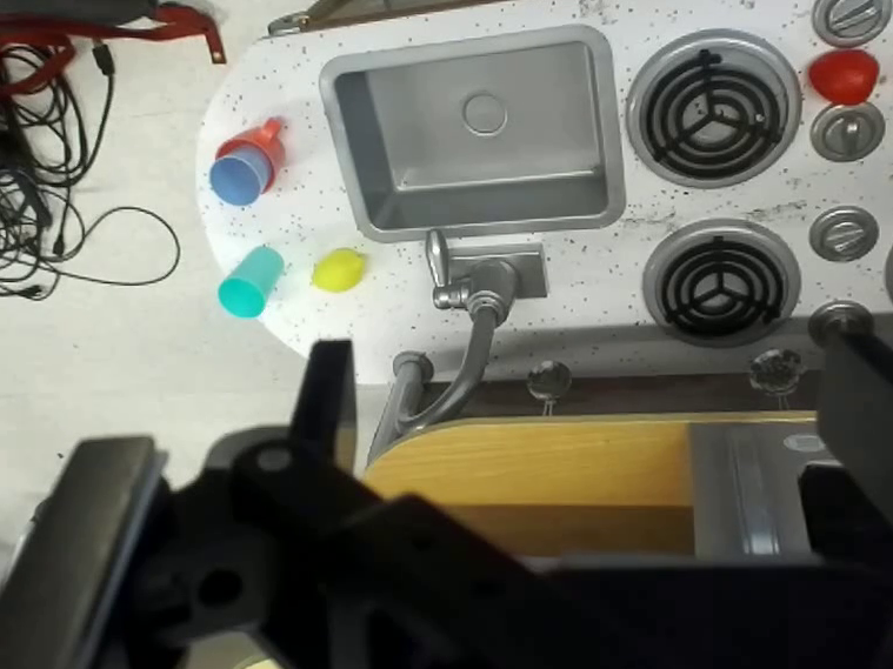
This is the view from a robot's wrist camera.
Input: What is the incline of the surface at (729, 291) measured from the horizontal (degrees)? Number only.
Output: 3
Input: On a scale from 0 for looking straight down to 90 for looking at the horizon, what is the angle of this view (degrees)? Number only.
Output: 38
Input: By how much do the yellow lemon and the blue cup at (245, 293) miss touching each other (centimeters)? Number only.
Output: 4
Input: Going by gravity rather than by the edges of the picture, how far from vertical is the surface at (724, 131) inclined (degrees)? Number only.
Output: 86
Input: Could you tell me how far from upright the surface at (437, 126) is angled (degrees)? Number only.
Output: 88
